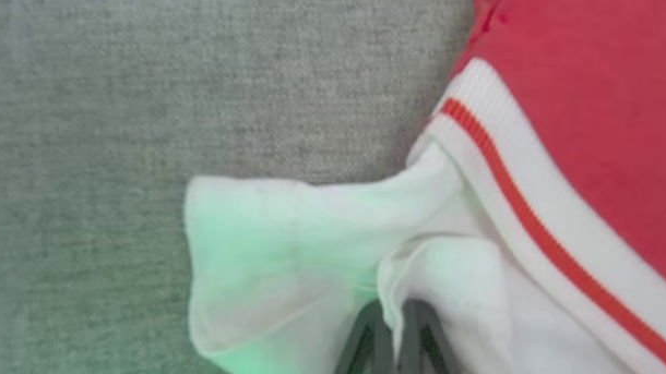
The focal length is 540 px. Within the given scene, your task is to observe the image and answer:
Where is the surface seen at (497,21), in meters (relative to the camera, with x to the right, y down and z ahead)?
(0.033, -0.033, 0.106)

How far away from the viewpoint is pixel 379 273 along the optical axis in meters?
0.094

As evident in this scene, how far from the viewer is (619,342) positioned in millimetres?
95

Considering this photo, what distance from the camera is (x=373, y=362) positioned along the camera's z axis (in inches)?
3.19

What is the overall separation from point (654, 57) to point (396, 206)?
0.224ft

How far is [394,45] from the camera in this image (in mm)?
100

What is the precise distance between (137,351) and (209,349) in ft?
0.038

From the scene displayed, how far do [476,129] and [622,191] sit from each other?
3.4 cm

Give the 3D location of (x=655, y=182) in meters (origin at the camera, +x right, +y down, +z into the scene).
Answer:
(0.067, -0.001, 0.104)

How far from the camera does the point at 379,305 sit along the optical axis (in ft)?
0.304

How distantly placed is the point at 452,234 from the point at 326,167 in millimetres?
26

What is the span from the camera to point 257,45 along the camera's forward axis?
0.100 m

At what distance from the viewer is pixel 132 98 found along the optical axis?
0.098m

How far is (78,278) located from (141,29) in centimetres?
4.4

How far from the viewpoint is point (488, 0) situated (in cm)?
10.7

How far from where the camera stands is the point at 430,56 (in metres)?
0.100

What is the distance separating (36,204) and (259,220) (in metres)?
0.037

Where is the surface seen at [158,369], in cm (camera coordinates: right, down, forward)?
(-2.8, 3.0, 9.0)
